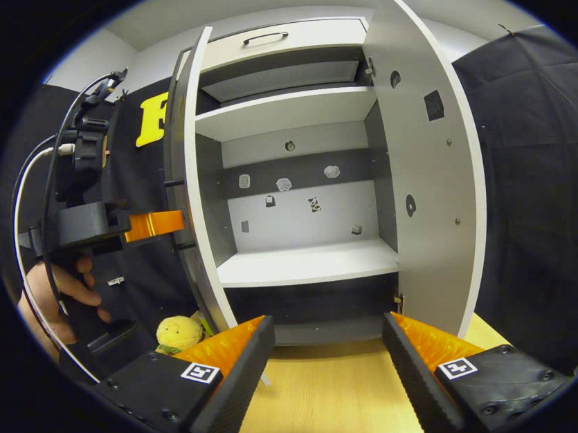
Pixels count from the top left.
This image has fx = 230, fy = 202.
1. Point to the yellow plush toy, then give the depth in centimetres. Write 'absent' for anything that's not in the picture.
x=178, y=331, 48.5 cm
